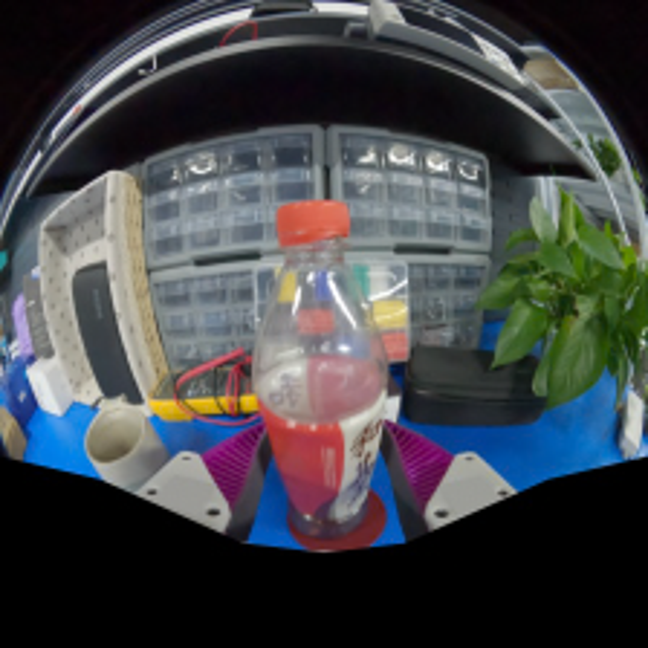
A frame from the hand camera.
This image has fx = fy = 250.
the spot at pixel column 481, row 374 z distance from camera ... 252 mm
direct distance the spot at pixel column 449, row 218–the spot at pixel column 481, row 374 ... 232 mm
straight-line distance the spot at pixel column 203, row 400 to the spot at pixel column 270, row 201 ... 274 mm
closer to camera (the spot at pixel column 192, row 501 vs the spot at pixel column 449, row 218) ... the spot at pixel column 192, row 501
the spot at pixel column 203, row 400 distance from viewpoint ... 283 mm
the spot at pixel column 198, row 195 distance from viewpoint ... 287 mm
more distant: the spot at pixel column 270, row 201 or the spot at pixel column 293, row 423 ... the spot at pixel column 270, row 201
